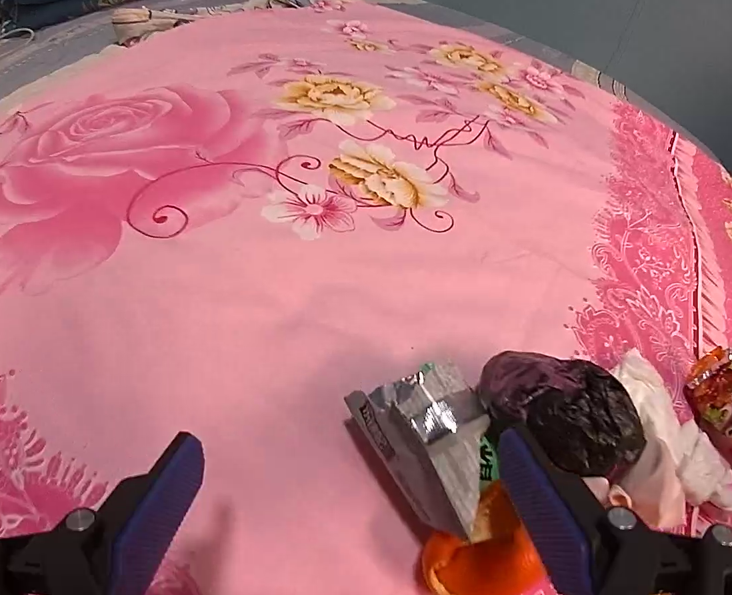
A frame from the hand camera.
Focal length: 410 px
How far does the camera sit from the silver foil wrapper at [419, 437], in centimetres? Looks like 13.6 centimetres.
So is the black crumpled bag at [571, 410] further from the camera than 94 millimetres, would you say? yes
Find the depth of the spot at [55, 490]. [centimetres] 12.3 centimetres from the camera.
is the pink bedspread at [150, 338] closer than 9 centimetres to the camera no
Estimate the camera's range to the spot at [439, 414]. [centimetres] Depth: 14.1 centimetres.
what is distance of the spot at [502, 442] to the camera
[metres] About 0.111 metres.
